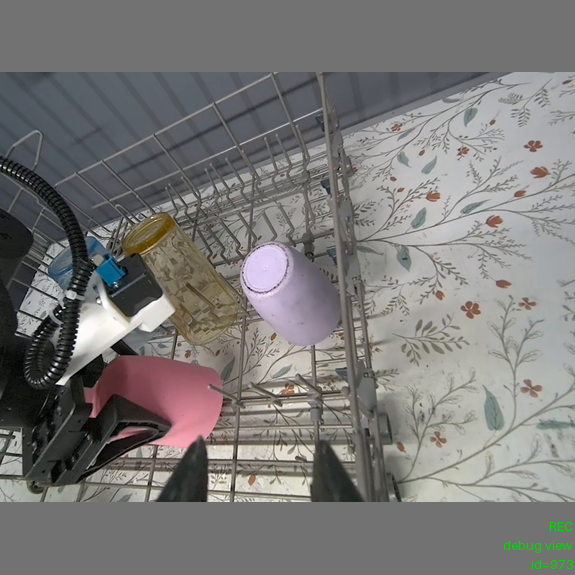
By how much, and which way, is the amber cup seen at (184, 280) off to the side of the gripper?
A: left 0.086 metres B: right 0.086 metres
A
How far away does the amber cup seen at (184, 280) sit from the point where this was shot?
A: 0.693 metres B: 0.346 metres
B
